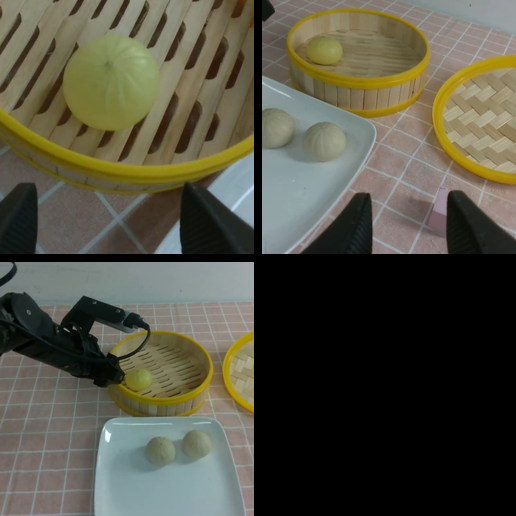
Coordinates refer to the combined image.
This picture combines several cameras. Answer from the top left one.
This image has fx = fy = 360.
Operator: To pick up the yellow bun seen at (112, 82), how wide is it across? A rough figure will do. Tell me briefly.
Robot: roughly 58 millimeters
